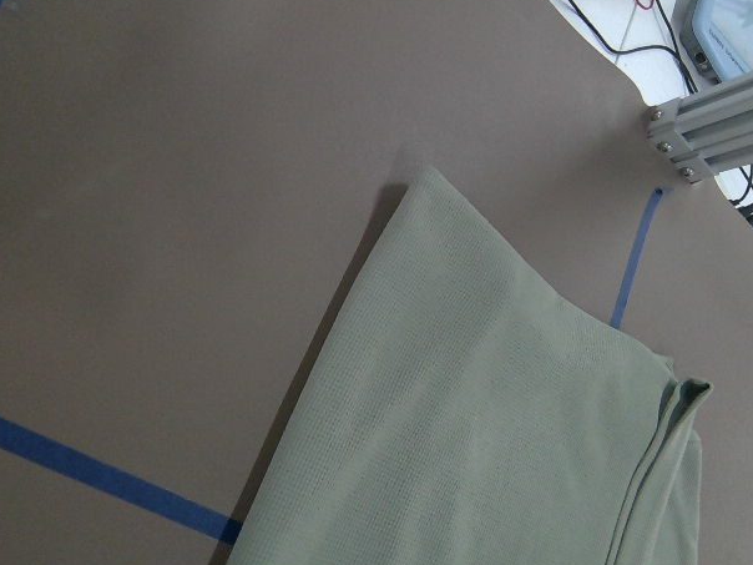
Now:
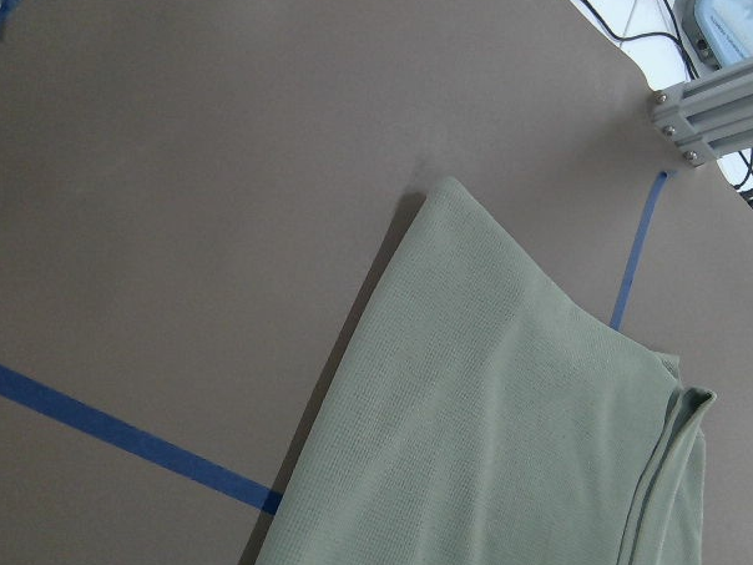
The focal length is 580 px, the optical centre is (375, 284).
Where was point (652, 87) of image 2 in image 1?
[647, 103]
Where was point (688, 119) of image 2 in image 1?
[684, 135]
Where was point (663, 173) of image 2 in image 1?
[659, 190]
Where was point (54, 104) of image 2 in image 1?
[19, 125]
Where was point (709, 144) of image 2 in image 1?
[706, 160]
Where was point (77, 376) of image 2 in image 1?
[39, 408]
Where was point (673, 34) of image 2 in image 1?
[671, 47]
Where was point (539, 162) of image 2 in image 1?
[529, 180]
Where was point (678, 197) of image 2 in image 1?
[675, 215]
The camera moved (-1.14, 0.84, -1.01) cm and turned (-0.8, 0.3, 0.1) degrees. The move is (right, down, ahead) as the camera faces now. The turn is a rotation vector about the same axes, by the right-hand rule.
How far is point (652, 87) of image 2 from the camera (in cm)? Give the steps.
In image 1: (647, 103)
Lens distortion: small
With the camera's turn undone = (647, 103) rotated by (0.8, -0.3, -0.1) degrees = (644, 94)
Shift in x = 644 - 652 = -8 px, too small to triangulate
Depth by eye ≈ 47.7 cm
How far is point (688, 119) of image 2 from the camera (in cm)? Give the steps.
In image 1: (684, 135)
Lens distortion: small
With the camera's turn undone = (684, 135) rotated by (0.8, -0.3, -0.1) degrees = (681, 126)
Shift in x = 681 - 688 = -7 px, too small to triangulate
Depth by eye ≈ 45.7 cm
